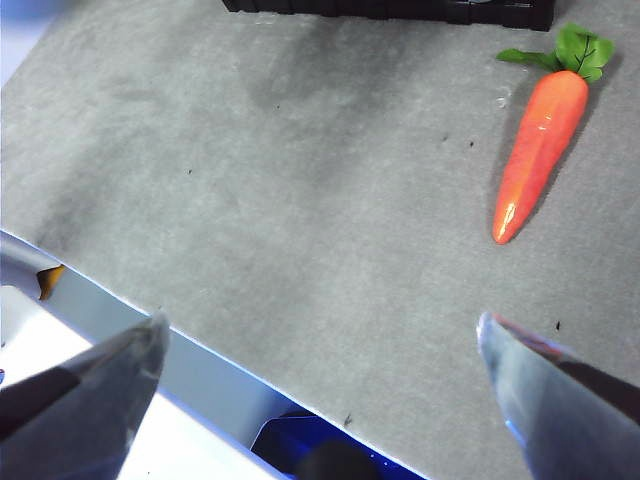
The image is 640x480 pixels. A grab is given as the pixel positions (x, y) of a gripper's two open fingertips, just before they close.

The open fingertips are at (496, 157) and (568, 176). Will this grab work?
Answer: Yes

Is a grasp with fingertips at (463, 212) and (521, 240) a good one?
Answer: No

